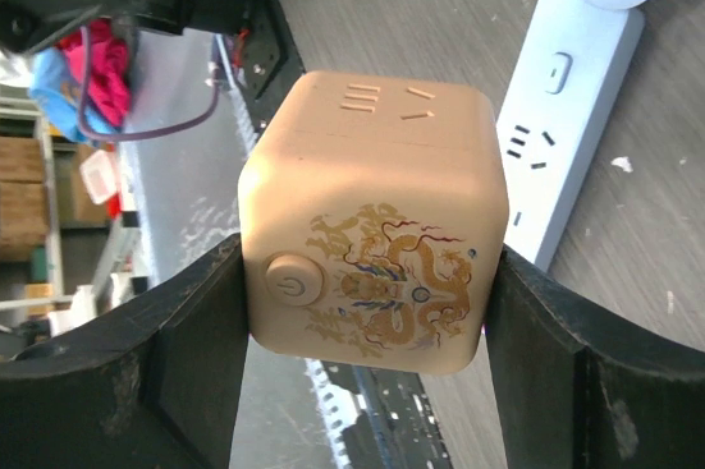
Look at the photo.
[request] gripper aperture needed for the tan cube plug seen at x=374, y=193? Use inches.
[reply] 2.1 inches
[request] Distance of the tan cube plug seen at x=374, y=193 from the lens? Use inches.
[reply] 4.3 inches
